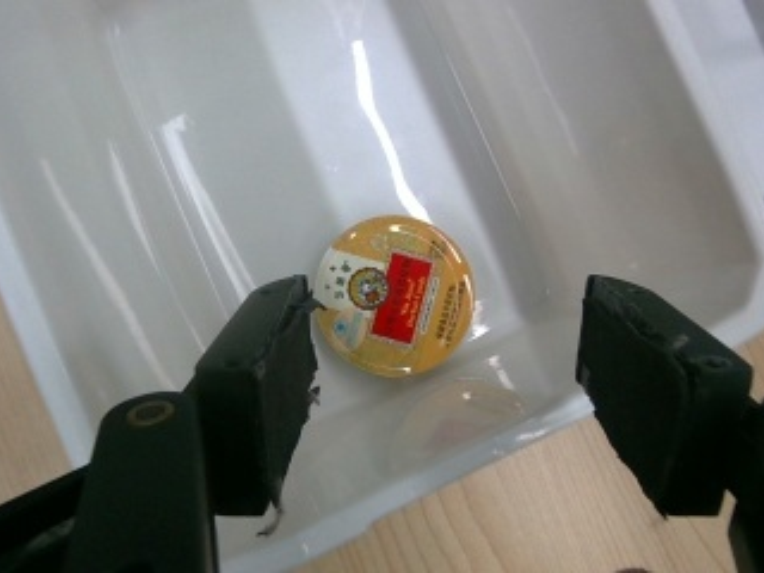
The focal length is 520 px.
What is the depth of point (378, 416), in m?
0.232
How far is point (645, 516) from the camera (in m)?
0.252
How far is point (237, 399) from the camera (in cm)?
7.1
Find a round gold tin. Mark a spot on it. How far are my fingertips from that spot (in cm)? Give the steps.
Where the fingertips would meet: pixel (446, 316), depth ~ 11.2 cm
Round gold tin: pixel (395, 294), depth ~ 22.6 cm
Ahead = object depth - fingertip depth = 22.6 - 11.2 = 11.4 cm
Right of the fingertips ~ -1.3 cm
Down from the fingertips ~ -0.3 cm
Distance = sqrt(ahead**2 + right**2 + down**2) = sqrt(11.4**2 + (-1.3)**2 + (-0.3)**2) = 11.5 cm
